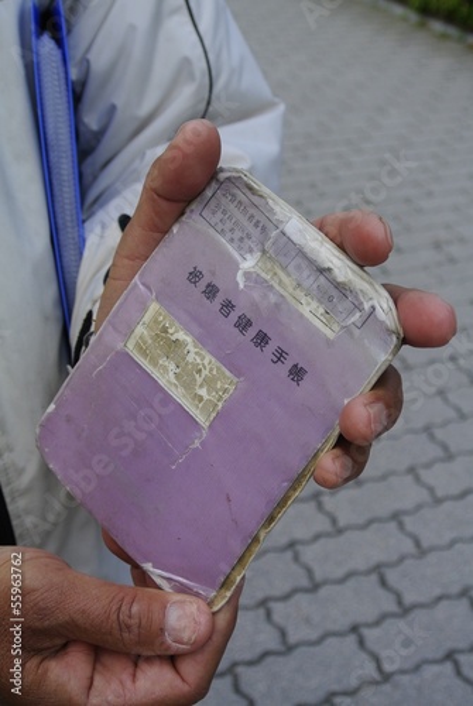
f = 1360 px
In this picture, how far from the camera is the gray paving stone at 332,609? The gray paving stone at 332,609 sits about 7.4 feet away.
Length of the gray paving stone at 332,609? Around 0.7 feet, longest side.
